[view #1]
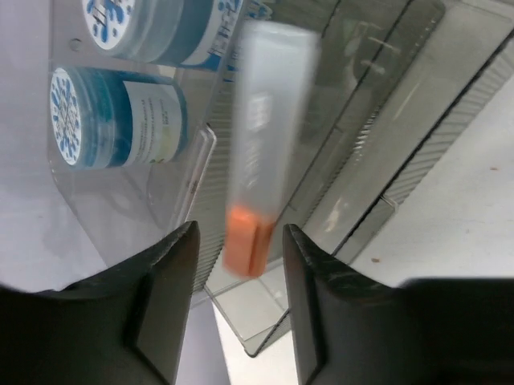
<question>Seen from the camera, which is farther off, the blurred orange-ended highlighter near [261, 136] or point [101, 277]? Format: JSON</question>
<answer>{"value": "blurred orange-ended highlighter near [261, 136]"}</answer>
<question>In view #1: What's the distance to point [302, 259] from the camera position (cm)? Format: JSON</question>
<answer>{"value_cm": 9.8}</answer>
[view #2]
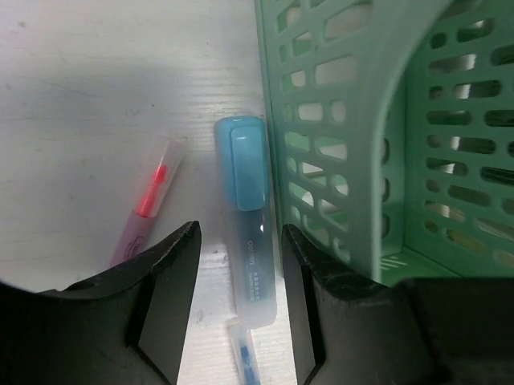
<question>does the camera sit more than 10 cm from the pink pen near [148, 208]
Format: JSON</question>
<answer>{"value": true}</answer>
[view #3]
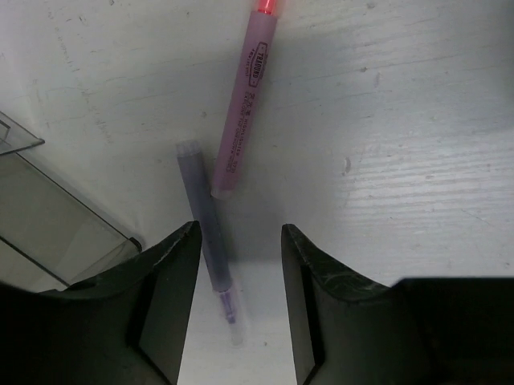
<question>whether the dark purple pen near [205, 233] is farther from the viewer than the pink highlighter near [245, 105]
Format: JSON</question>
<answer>{"value": true}</answer>
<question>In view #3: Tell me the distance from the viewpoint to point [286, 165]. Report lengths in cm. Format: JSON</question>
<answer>{"value_cm": 14.9}</answer>
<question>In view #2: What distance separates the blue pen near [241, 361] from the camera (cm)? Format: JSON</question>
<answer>{"value_cm": 19.7}</answer>
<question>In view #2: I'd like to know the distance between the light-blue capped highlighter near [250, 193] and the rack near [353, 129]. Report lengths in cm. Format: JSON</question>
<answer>{"value_cm": 7.3}</answer>
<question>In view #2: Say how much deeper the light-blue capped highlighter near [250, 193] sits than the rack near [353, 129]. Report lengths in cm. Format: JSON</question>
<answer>{"value_cm": 6.4}</answer>
